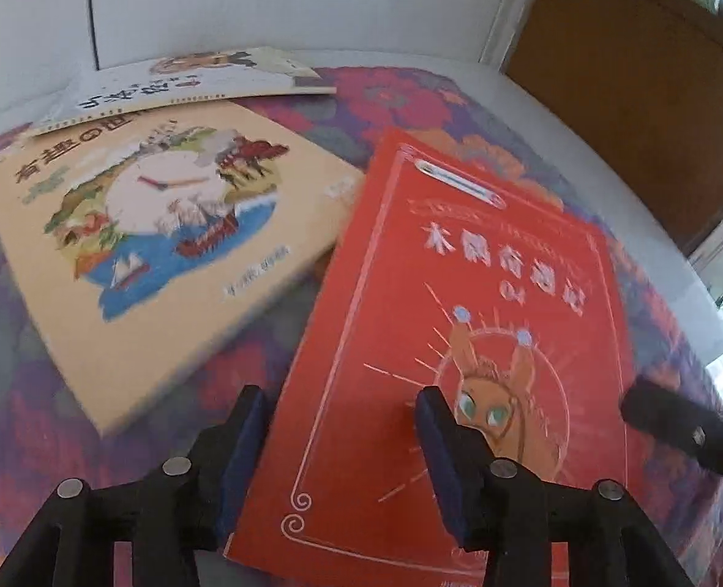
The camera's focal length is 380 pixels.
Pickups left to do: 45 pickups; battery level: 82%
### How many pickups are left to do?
There are 45 pickups left to do.

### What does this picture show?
A black gripper is held over a red book with an illustrated animal on its cover, with other books beside it on a colorful floral surface.

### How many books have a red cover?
Just one

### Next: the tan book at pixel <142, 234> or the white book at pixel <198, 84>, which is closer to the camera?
the tan book

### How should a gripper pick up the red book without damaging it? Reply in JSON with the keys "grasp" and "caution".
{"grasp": "pinch the closed book across its thickness at one edge", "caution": "grip gently and avoid bending or scratching the cover"}

